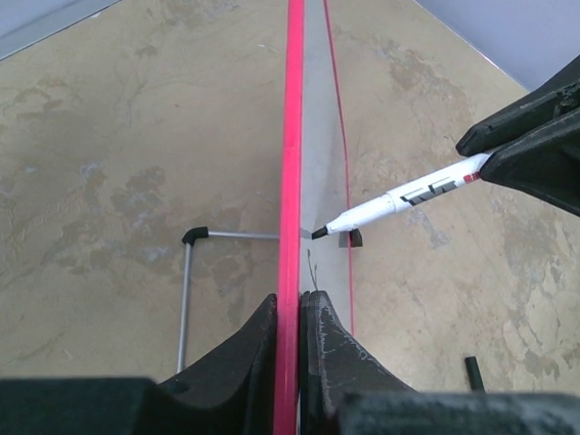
Of the point at 416,17 and the point at 383,385, the camera is farther from the point at 416,17.
Of the point at 528,271 and the point at 418,87, the more distant from the viewpoint is the point at 418,87.
Behind the point at 195,104, at a greater camera distance, sits the point at 424,90, by 115 millimeters.
In the real scene, the point at 195,104 and the point at 528,271 are separated by 433 millimeters, point to point.
The point at 418,87 lies at a distance from the point at 424,90 of about 8 millimeters.
The depth of the point at 221,214 is 436 millimeters.
